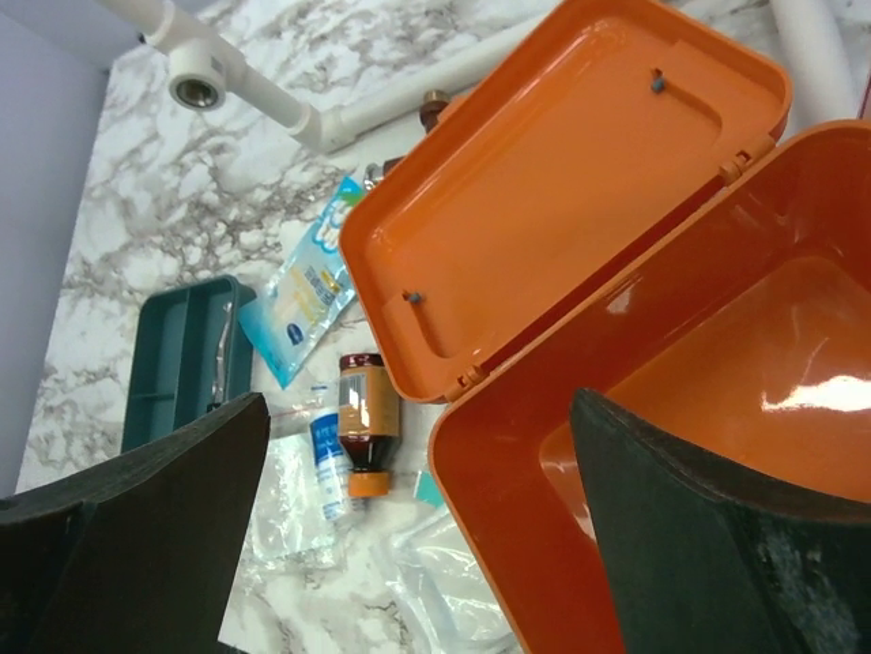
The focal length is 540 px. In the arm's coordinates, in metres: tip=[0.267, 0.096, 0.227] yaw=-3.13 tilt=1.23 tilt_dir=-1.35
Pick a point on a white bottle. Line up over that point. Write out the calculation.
White bottle: pixel (343, 510)
Going straight down, the gripper lands at: (607, 448)
Error right in the image ≈ -0.184 m
Error up in the image ≈ -0.035 m
Image right, in the arm's axes = (cos(yaw), sin(yaw)) = (cos(-3.13), sin(-3.13)) = (-1.000, -0.012)
Image up, in the arm's axes = (-sin(yaw), cos(yaw)) = (0.012, -1.000)
Move = error right * image right + error up * image up = -0.184 * (-1.000, -0.012) + (-0.035) * (0.012, -1.000) = (0.184, 0.037) m
New position = tip + move = (0.267, 0.096) + (0.184, 0.037) = (0.451, 0.133) m
Distance to move = sqrt(0.184^2 + 0.037^2) = 0.188 m
Lined up before the move (within 0.02 m)? 0.188 >= 0.02, so no
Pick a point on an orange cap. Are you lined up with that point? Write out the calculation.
Orange cap: pixel (364, 484)
Going straight down, the gripper lands at: (607, 448)
Error right in the image ≈ -0.160 m
Error up in the image ≈ -0.017 m
Image right, in the arm's axes = (cos(yaw), sin(yaw)) = (cos(-3.13), sin(-3.13)) = (-1.000, -0.012)
Image up, in the arm's axes = (-sin(yaw), cos(yaw)) = (0.012, -1.000)
Move = error right * image right + error up * image up = -0.160 * (-1.000, -0.012) + (-0.017) * (0.012, -1.000) = (0.160, 0.019) m
New position = tip + move = (0.267, 0.096) + (0.160, 0.019) = (0.427, 0.115) m
Distance to move = sqrt(0.160^2 + 0.019^2) = 0.161 m
Lined up (within 0.02 m)? 0.161 >= 0.02, so no
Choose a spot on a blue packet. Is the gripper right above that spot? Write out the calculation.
Blue packet: pixel (304, 299)
Going straight down, the gripper lands at: (607, 448)
Error right in the image ≈ -0.239 m
Error up in the image ≈ 0.138 m
Image right, in the arm's axes = (cos(yaw), sin(yaw)) = (cos(-3.13), sin(-3.13)) = (-1.000, -0.012)
Image up, in the arm's axes = (-sin(yaw), cos(yaw)) = (0.012, -1.000)
Move = error right * image right + error up * image up = -0.239 * (-1.000, -0.012) + 0.138 * (0.012, -1.000) = (0.241, -0.135) m
New position = tip + move = (0.267, 0.096) + (0.241, -0.135) = (0.508, -0.039) m
Distance to move = sqrt(0.241^2 + (-0.135)^2) = 0.276 m
Lined up (within 0.02 m)? 0.276 >= 0.02, so no
